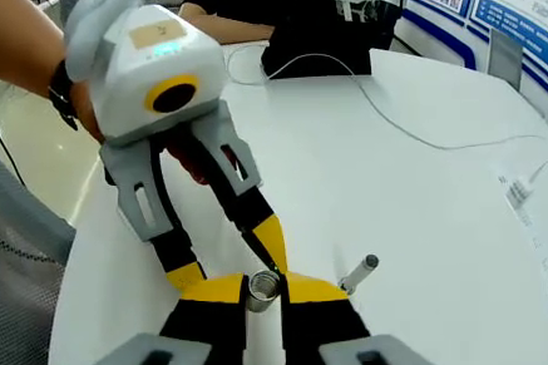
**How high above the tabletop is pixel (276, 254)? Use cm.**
Its height is 5.9cm.

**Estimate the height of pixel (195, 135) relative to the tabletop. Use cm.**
Its height is 11.3cm.

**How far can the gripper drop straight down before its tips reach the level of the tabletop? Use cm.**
I'd estimate 9.1cm.

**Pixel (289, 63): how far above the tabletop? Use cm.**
Its height is 2.5cm.

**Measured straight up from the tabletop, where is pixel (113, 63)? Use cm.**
It's 18.0cm up.

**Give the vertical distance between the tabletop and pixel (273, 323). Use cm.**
Its height is 0.0cm.

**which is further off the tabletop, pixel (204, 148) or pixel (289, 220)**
It's pixel (204, 148).

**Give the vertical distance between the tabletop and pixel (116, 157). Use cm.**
Its height is 11.8cm.

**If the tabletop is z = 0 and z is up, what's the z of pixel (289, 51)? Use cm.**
It's 4.7cm up.

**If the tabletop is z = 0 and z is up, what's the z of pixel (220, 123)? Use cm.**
Its height is 11.5cm.

